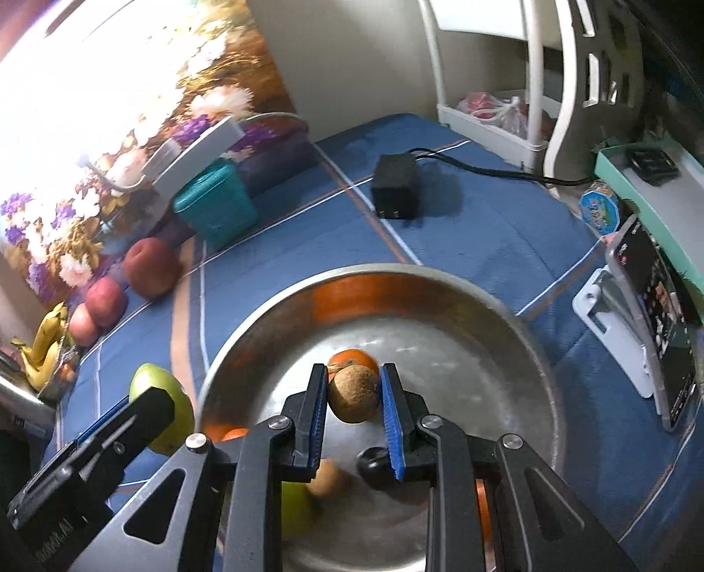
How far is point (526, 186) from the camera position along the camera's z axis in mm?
234

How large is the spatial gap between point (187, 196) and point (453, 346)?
289 mm

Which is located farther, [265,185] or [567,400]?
[265,185]

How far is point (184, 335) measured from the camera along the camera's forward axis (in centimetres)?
23.6

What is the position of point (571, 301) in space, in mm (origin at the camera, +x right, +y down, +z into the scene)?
(177, -1, 163)

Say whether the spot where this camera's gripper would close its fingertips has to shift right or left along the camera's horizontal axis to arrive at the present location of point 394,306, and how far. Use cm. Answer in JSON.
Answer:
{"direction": "right", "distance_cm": 3.0}

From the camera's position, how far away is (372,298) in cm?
19.1

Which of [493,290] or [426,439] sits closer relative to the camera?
[426,439]

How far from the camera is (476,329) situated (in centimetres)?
16.0

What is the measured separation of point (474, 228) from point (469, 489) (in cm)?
22.3

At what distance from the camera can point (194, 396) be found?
7.79 inches

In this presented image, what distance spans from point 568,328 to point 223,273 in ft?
1.07

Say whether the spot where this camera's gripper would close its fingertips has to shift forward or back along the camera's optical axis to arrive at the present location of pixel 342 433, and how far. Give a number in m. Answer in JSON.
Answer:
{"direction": "forward", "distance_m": 0.034}

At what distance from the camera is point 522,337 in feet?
0.43

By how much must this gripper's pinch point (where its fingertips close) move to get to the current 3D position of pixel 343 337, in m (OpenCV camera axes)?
(-0.006, -0.011, 0.068)

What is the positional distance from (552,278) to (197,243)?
411 mm

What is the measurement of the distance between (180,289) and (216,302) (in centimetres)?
7.7

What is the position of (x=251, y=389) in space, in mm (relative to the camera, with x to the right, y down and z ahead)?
(-74, 65, 185)

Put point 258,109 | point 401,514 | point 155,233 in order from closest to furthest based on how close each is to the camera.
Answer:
point 401,514 < point 258,109 < point 155,233

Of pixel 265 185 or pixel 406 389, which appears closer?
pixel 406 389

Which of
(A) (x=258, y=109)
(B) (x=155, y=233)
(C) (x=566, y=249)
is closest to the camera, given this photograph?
(C) (x=566, y=249)

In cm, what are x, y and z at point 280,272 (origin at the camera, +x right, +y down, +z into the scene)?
(-6.6, -2.9, 24.7)

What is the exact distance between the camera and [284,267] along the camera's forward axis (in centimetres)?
24.9

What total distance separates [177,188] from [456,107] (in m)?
0.46

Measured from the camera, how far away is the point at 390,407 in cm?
9.0

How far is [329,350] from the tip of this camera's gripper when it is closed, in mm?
68

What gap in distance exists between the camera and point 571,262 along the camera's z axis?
178 mm
